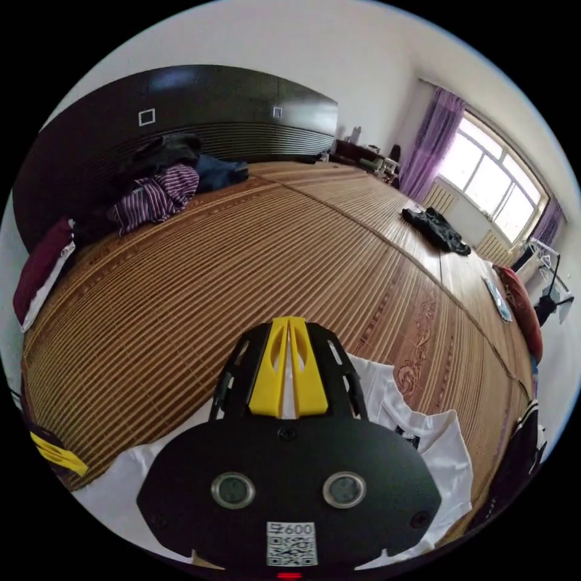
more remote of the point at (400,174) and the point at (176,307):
the point at (400,174)
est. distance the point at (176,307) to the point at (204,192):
18.2 in
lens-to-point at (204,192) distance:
19.4 in
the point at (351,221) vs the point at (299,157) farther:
the point at (299,157)
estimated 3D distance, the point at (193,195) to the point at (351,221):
20.7 in
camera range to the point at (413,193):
105.2 in
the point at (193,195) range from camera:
17.8 in
